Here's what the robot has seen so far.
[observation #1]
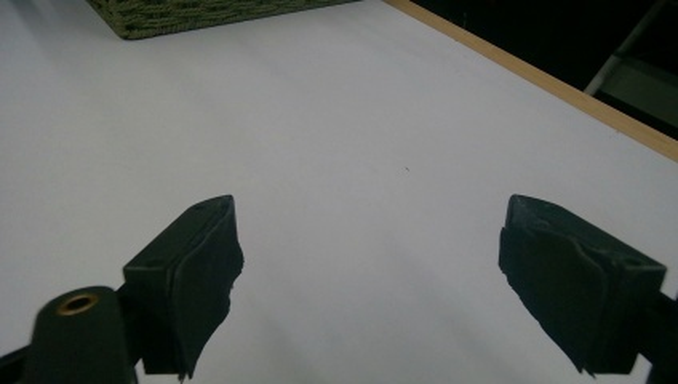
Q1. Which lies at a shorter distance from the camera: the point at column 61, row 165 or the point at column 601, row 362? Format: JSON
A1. {"value": "point at column 601, row 362"}

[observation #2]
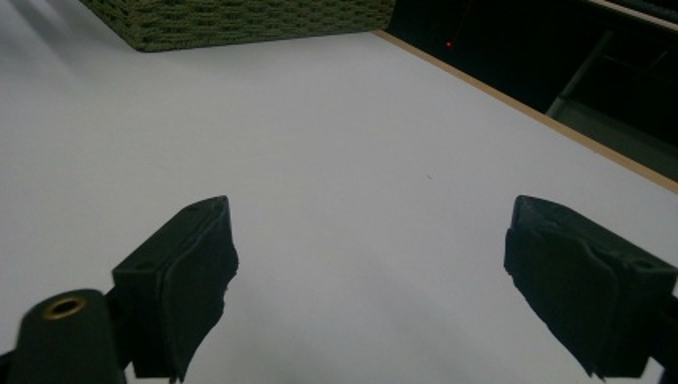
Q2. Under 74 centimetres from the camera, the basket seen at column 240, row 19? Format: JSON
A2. {"value": true}

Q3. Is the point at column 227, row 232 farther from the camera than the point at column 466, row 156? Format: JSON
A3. {"value": false}

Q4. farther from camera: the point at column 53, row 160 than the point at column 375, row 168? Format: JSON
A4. {"value": false}

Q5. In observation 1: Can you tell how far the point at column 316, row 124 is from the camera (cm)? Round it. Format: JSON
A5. {"value_cm": 27}

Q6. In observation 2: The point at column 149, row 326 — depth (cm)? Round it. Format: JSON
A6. {"value_cm": 6}

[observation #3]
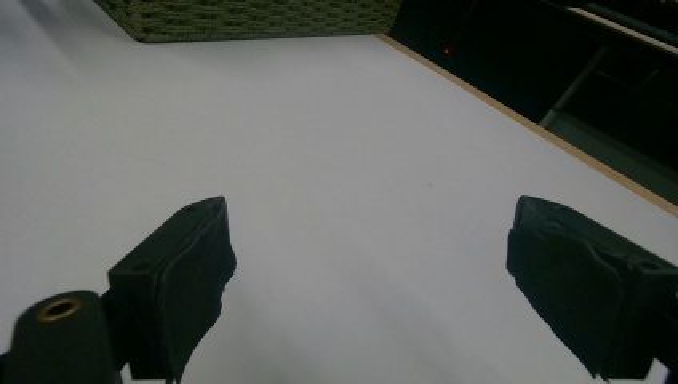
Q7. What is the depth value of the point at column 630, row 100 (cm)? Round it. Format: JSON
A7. {"value_cm": 133}

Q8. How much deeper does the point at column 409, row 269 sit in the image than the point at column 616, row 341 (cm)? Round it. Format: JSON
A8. {"value_cm": 13}

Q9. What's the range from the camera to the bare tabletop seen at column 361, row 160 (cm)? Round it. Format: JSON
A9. {"value_cm": 26}

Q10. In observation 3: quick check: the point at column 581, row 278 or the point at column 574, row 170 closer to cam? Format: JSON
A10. {"value": "point at column 581, row 278"}

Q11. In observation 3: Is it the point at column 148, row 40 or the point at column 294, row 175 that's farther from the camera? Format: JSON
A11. {"value": "point at column 148, row 40"}

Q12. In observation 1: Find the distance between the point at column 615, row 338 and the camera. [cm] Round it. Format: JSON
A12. {"value_cm": 7}

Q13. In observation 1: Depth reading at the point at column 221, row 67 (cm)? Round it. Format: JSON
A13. {"value_cm": 30}

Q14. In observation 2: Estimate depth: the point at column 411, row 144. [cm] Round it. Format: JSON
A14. {"value_cm": 30}

